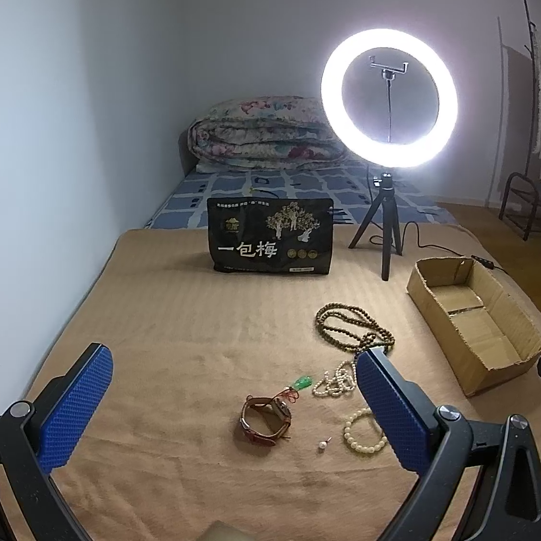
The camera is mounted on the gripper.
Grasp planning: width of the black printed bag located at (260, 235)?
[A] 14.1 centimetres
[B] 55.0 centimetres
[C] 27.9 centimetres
[A]
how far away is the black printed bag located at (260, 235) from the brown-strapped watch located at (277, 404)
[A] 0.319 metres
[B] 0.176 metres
[A]
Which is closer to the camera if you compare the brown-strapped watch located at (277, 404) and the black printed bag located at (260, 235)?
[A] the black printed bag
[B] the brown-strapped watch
[B]
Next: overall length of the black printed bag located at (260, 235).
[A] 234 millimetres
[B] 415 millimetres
[A]
